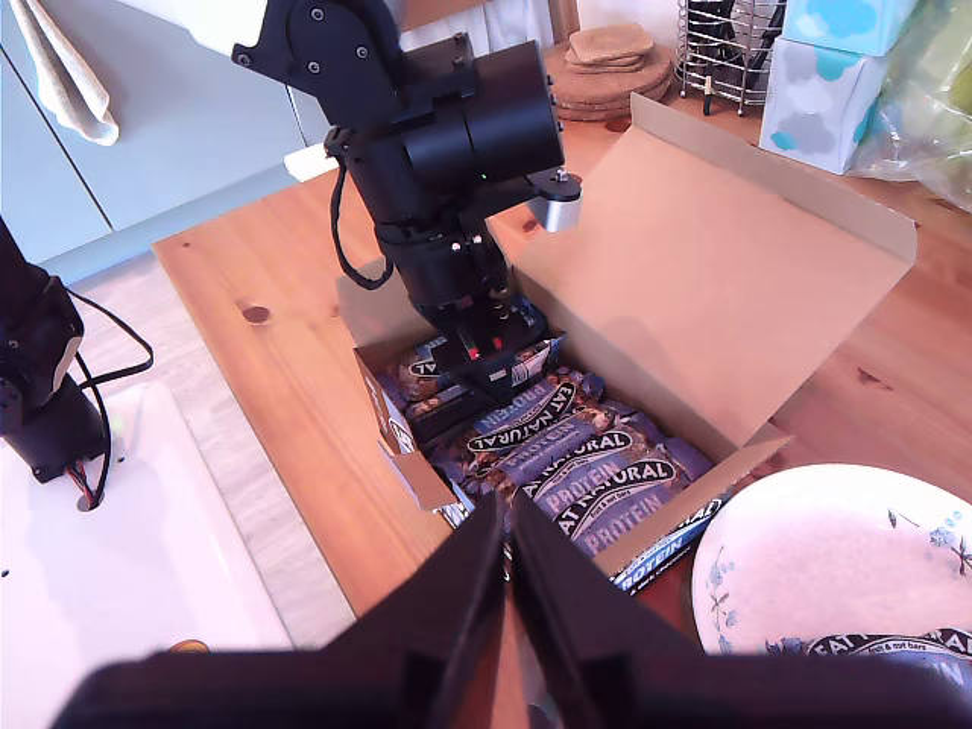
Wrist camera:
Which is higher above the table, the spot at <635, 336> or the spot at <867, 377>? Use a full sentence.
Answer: Of the spot at <635, 336> and the spot at <867, 377>, the spot at <635, 336> is higher.
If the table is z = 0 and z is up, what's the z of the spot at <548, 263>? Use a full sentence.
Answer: Relative to the table, the height of the spot at <548, 263> is 0.097 metres.
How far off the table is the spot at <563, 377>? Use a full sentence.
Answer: The spot at <563, 377> is 0.047 metres above the table.
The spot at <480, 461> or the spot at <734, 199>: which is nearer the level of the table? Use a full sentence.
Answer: Of the spot at <480, 461> and the spot at <734, 199>, the spot at <480, 461> is lower.
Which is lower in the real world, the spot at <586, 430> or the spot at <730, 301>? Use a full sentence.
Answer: Of the spot at <586, 430> and the spot at <730, 301>, the spot at <586, 430> is lower.
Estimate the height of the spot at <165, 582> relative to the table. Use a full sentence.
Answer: Measured up from the table, the spot at <165, 582> is at 0.000 metres.
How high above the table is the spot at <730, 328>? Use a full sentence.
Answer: Measured up from the table, the spot at <730, 328> is at 0.112 metres.
